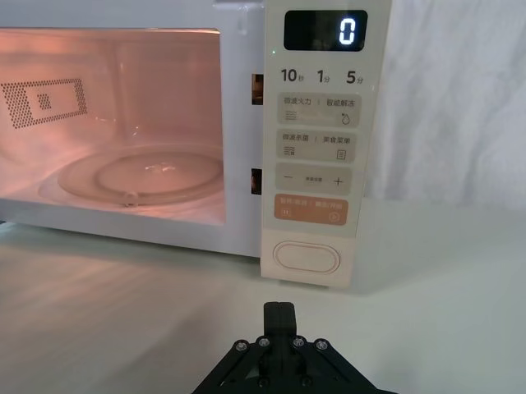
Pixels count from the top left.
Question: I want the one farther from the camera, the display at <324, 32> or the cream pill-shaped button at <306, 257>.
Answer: I think the cream pill-shaped button.

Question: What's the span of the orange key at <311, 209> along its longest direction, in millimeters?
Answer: It measures roughly 57 mm.

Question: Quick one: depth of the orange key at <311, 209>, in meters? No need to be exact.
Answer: 0.26 m from the camera.

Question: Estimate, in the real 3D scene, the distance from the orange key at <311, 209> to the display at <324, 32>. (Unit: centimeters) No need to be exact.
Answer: Approximately 13 cm.

